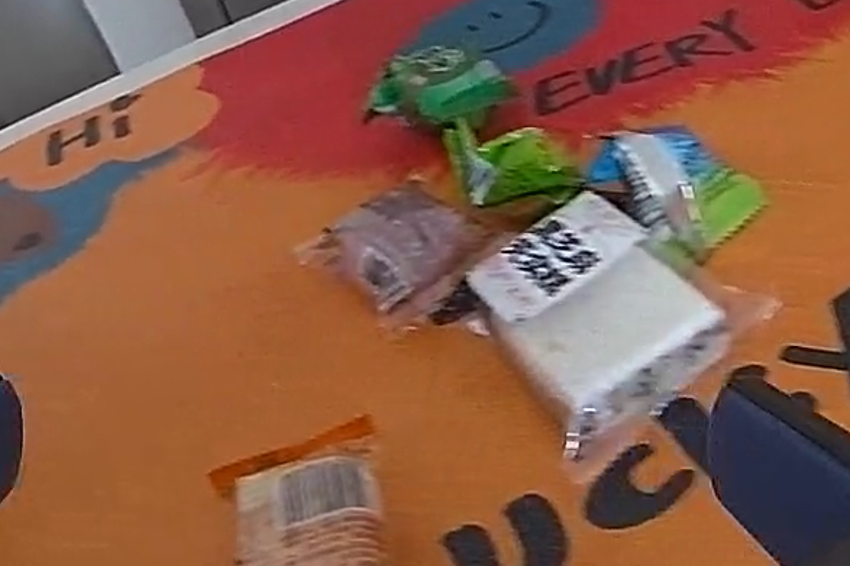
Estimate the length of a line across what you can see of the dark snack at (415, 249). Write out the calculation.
Physical size ≈ 4.2 cm
Endpoints: (368, 303), (455, 206)
Apparent size = sqrt((455 - 368)^2 + (303 - 206)^2) = 130 px
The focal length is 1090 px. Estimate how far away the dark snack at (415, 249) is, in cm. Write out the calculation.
Depth = focal length * physical size / apparent size = 1090 * 4.2 / 130 = 35.2 cm
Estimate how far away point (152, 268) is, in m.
0.42
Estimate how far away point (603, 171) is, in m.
0.33
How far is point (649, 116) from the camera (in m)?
0.39
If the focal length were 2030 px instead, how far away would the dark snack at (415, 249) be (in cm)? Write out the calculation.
Depth = focal length * physical size / apparent size = 2030 * 4.2 / 130 = 65.6 cm
